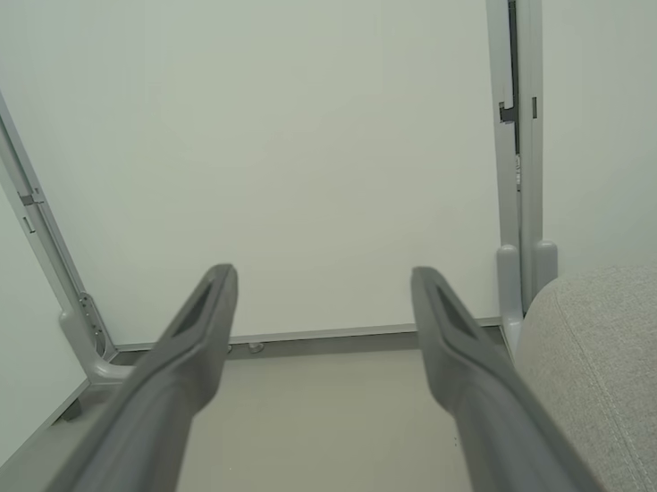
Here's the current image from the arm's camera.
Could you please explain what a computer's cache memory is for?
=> Cache memory keeps frequently used data close to the processor so it can be reached more quickly.
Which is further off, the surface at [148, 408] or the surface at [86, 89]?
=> The surface at [86, 89].
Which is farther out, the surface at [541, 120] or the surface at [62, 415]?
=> The surface at [62, 415].
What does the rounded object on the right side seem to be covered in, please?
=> It seems to be covered in a light grey woven fabric.
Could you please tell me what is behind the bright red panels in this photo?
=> The panels are white, not red.
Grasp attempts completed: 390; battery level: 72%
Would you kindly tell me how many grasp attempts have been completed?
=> 390 grasp attempts have been completed.
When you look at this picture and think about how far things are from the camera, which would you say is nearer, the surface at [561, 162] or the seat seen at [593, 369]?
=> The seat seen at [593, 369].
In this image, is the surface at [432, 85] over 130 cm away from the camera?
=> Nope.
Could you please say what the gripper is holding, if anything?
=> Nothing; it's empty.
